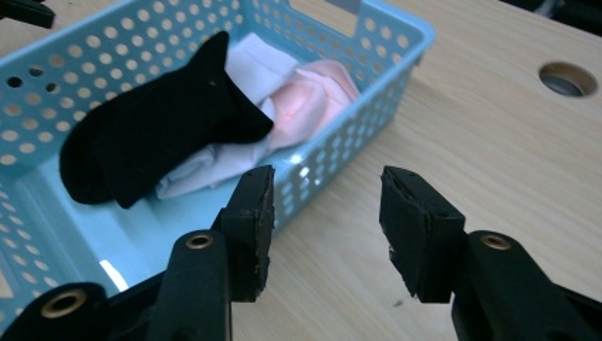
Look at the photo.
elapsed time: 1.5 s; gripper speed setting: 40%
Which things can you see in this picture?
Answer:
Blue basket, socks, black gripper jaws, wooden table, round hole
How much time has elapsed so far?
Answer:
So far, 1.5 seconds have elapsed.
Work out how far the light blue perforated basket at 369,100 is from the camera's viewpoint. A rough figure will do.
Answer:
Around 7in
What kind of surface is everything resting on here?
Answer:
Everything is resting on a light wood-grain tabletop.
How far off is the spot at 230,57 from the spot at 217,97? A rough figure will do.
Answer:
Around 3in
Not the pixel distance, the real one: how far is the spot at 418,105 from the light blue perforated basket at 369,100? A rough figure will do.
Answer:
Around 5in
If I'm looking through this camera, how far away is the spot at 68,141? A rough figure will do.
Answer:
Around 10in
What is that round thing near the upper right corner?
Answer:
A hole in the tabletop
